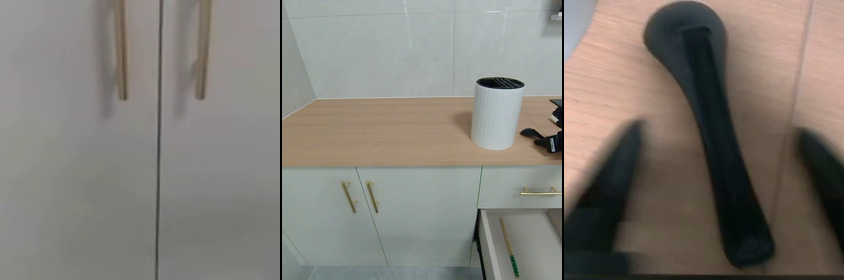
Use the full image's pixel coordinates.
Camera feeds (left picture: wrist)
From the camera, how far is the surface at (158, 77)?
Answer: 0.614m
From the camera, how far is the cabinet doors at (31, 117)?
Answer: 0.642m
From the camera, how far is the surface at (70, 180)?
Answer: 0.716m
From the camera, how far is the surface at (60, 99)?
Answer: 0.626m
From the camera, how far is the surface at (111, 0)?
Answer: 0.547m
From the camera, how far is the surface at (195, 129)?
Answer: 0.664m
